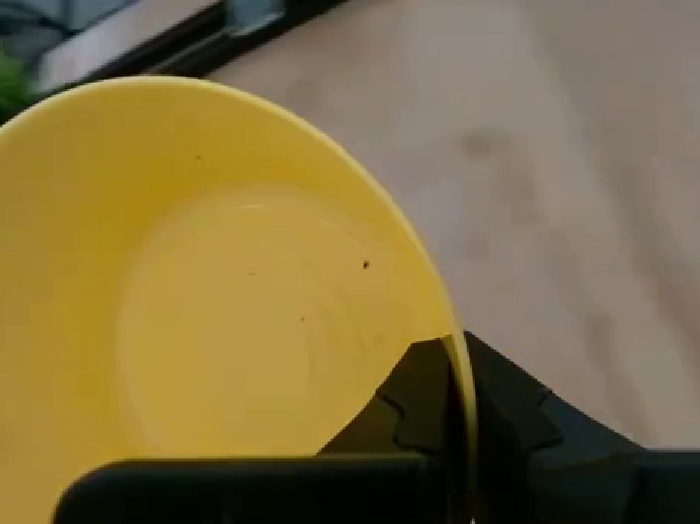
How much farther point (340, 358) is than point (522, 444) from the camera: 7.5 cm.
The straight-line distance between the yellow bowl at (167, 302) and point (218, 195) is 3.7 cm.
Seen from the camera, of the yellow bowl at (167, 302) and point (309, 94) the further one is point (309, 94).
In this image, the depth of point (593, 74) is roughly 34.2 cm.
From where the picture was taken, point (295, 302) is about 13.6 cm away.
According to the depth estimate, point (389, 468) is 3.5 cm from the camera.
